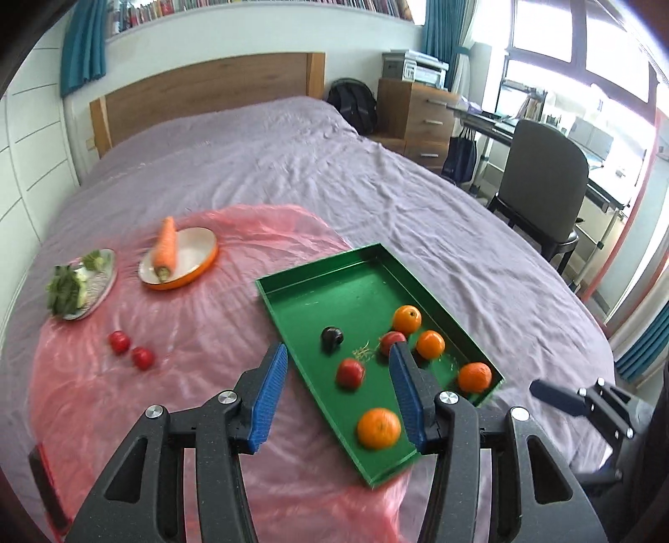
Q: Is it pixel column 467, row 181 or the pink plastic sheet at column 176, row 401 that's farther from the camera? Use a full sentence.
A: Ranking pixel column 467, row 181 and the pink plastic sheet at column 176, row 401 by depth, the farther comes out as pixel column 467, row 181.
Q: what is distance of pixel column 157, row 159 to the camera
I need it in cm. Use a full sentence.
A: From the lens, pixel column 157, row 159 is about 82.8 cm away.
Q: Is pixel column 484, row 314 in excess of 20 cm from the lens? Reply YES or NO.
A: YES
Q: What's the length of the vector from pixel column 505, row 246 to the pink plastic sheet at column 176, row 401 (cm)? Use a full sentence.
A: In the real scene, pixel column 505, row 246 and the pink plastic sheet at column 176, row 401 are separated by 67.8 cm, point to point.
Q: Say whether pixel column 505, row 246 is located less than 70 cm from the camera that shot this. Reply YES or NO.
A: YES
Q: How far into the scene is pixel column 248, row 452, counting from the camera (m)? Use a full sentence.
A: Pixel column 248, row 452 appears at a camera distance of 0.063 m.
